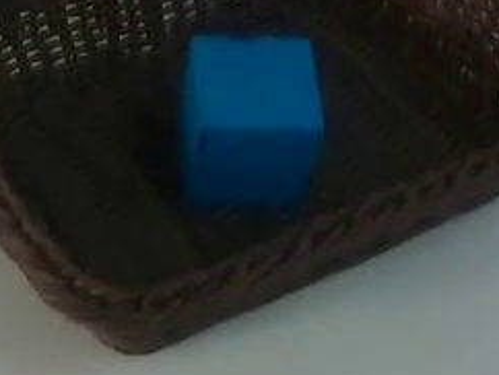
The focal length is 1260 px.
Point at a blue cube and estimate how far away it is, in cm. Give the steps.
Position in the image: (252, 104)
Endpoints: (252, 38), (252, 205)
Apparent size = 205 - 38 = 167 px
Physical size ≈ 6.8 cm
Distance = focal length * physical size / apparent size = 1260 * 6.8 / 167 = 51.3 cm
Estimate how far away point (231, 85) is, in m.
0.50
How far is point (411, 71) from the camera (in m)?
0.59
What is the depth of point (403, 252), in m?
0.55
